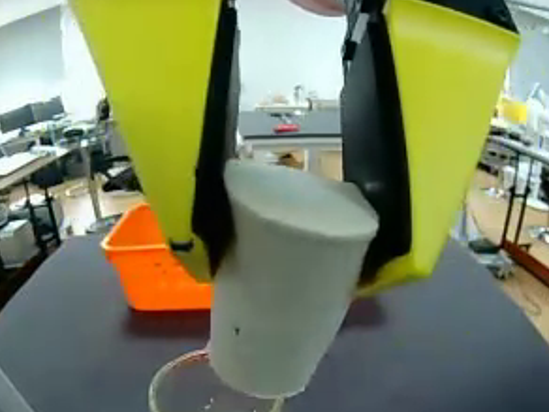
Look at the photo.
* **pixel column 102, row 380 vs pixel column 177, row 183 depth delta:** 10 inches
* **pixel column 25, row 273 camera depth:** 83 inches
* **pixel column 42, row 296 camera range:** 18 inches
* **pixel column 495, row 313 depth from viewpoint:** 17 inches
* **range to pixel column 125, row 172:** 86 inches
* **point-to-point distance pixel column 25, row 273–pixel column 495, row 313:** 97 inches
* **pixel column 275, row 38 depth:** 190 inches
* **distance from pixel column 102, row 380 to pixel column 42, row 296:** 9 inches
